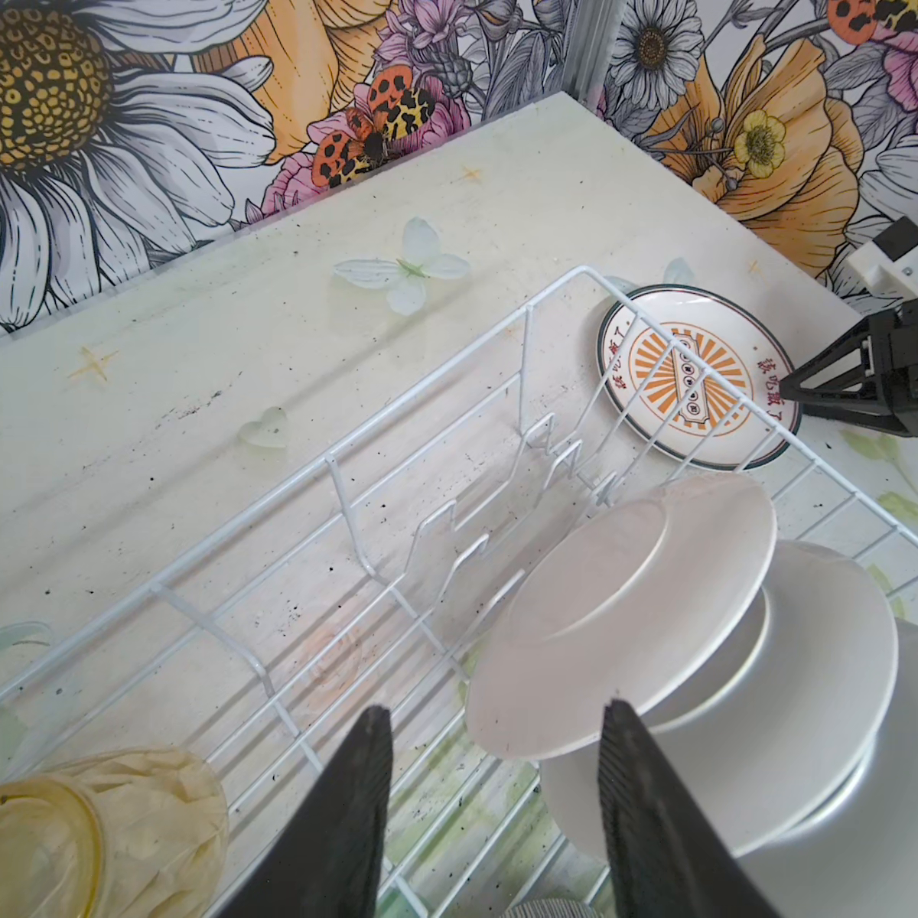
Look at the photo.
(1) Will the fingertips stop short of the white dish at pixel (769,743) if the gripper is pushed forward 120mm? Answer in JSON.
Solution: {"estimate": false}
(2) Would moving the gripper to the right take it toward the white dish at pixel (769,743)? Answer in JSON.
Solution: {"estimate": true}
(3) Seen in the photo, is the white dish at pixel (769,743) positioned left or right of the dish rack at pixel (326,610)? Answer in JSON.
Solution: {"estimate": "right"}
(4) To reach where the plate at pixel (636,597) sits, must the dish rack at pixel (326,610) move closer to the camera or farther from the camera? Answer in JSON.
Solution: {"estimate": "closer"}
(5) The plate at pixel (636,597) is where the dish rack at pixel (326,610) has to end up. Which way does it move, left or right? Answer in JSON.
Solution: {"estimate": "right"}
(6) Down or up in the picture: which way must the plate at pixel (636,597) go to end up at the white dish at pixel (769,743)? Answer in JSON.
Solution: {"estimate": "down"}
